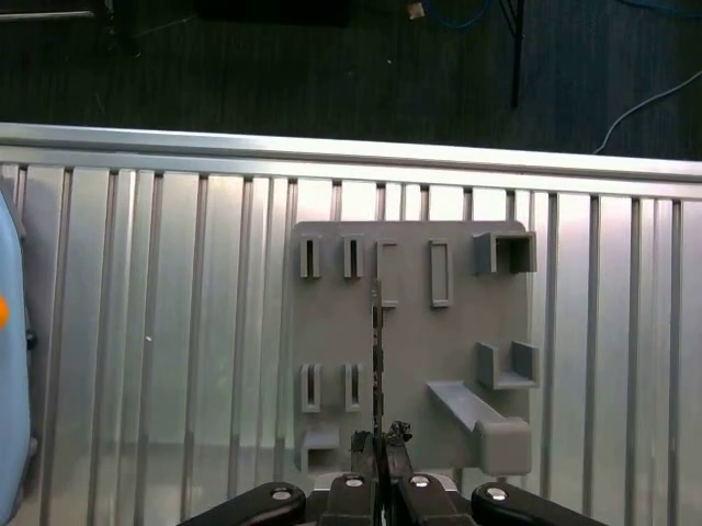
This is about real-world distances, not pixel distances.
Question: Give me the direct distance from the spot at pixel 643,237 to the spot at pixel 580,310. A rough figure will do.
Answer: 9 centimetres

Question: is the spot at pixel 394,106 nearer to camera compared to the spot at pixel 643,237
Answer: no

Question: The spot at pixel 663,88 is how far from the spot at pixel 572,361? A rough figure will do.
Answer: 132 centimetres

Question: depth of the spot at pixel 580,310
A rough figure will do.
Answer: 39 centimetres

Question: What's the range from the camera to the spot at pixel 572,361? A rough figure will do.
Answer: 39 centimetres

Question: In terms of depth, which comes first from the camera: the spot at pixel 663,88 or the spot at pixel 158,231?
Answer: the spot at pixel 158,231

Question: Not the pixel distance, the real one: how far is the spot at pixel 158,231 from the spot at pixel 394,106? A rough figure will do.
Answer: 99 centimetres

